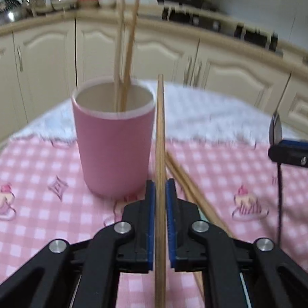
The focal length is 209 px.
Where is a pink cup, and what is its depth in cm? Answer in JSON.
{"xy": [113, 141], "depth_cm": 17.6}
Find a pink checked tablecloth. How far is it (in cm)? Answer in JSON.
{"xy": [27, 212], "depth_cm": 18.6}
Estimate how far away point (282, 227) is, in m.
0.208
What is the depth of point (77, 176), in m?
0.240
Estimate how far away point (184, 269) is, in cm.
6.6
